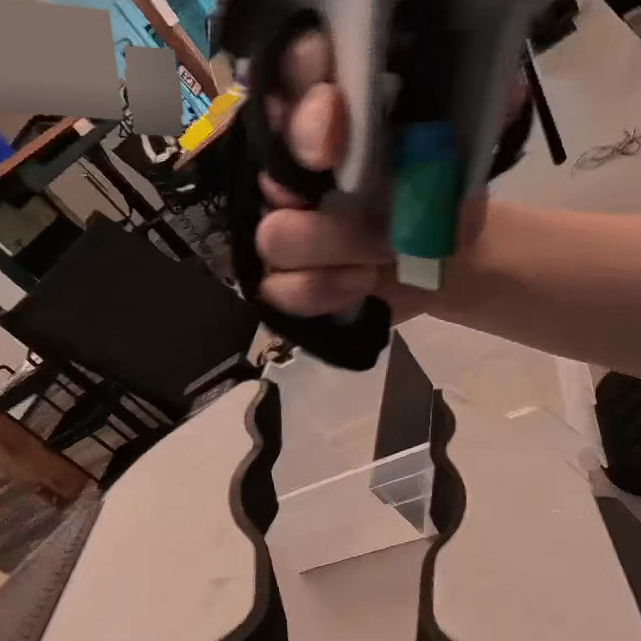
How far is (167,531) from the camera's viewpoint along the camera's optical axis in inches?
3.31

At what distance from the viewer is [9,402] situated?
8.025 ft

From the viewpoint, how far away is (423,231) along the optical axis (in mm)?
159

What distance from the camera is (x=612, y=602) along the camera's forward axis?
0.067 m

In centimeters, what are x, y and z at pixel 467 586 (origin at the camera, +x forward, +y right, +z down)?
(7.1, 2.0, 3.6)

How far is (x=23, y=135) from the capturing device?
2682 mm

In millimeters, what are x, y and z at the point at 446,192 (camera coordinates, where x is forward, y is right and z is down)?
(155, 33, -30)

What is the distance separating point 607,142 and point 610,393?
1.757 feet

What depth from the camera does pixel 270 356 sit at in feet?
2.800

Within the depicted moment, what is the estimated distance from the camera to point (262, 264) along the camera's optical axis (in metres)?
0.203

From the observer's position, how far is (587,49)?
1.141 m
